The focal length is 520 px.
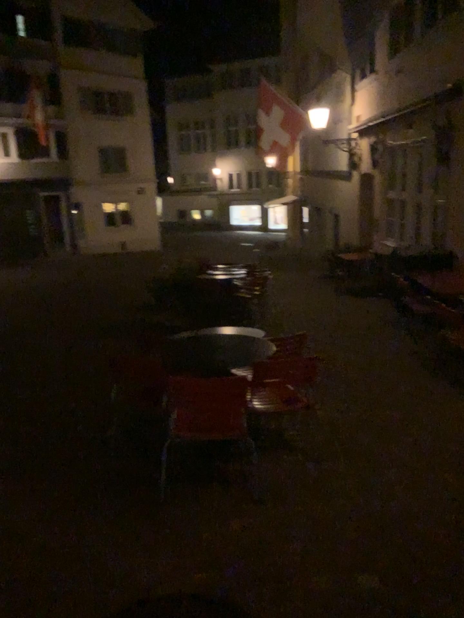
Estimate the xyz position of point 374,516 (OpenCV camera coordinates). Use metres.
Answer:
(0.75, 1.11, 2.69)

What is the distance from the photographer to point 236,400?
298cm

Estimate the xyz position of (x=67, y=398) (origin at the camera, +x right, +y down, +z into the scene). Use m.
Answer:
(-1.40, 0.83, 4.46)

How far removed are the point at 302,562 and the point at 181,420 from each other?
102 centimetres

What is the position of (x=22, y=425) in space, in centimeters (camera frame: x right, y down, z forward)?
(-158, 93, 392)

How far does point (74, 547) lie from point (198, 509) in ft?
2.14

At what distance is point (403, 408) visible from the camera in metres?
4.11

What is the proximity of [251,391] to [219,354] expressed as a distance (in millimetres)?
292

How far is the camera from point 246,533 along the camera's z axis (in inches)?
101

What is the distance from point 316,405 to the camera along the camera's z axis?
14.0 ft

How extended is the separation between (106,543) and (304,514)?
3.33 ft

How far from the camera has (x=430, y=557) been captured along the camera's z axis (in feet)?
7.73

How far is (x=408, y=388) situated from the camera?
453cm

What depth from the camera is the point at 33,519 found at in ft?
8.88

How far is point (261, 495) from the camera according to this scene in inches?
115

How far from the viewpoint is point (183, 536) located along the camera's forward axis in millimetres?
2547
